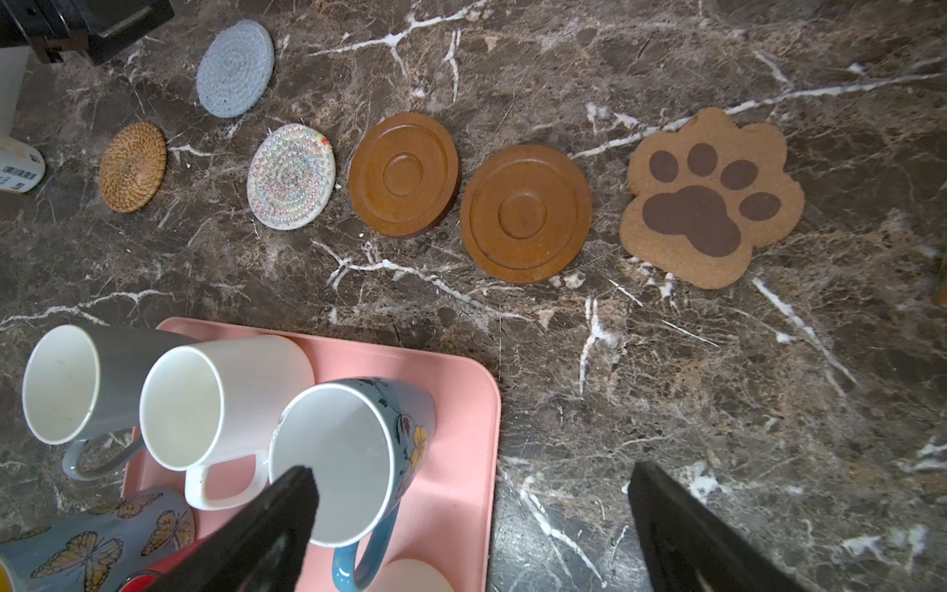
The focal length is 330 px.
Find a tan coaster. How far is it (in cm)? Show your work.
Position in the image: (136, 153)
Endpoints: (117, 211), (147, 122)
Size in pixels = √((147 − 117)² + (211 − 122)²) = 94 px
Real size ≈ 10.7 cm
Distance from the camera = focal length × real size / size in pixels = 330 × 10.7 / 94 = 37.6 cm
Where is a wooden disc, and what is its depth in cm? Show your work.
Position in the image: (528, 196)
Endpoints: (526, 145), (526, 282)
Size in pixels = 282 − 145 = 137 px
Real size ≈ 10.9 cm
Distance from the camera = focal length × real size / size in pixels = 330 × 10.9 / 137 = 26.3 cm
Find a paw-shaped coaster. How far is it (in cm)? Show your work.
Position in the image: (718, 202)
Endpoints: (686, 281), (735, 124)
Size in pixels = √((735 − 686)² + (281 − 124)²) = 164 px
Real size ≈ 11.6 cm
Distance from the camera = focal length × real size / size in pixels = 330 × 11.6 / 164 = 23.3 cm
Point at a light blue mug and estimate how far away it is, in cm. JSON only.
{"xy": [356, 426], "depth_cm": 25.6}
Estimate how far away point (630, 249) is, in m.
0.255
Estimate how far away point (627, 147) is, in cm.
27.0
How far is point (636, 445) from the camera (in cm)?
24.3
